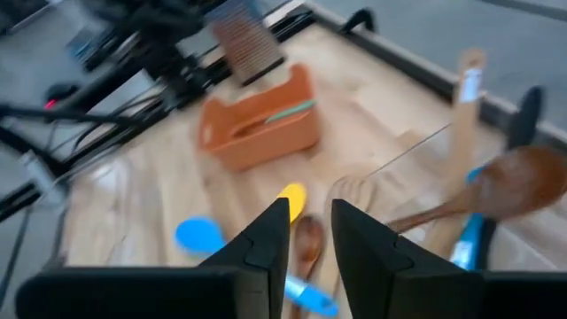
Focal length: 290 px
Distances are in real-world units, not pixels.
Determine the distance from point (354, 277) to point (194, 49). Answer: 87.9 cm
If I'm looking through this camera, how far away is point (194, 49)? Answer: 83.4 cm
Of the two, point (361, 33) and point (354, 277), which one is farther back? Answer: Point (361, 33)
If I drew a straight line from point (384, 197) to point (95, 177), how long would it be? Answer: 64.5 cm
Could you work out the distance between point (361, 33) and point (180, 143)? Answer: 44.8 cm
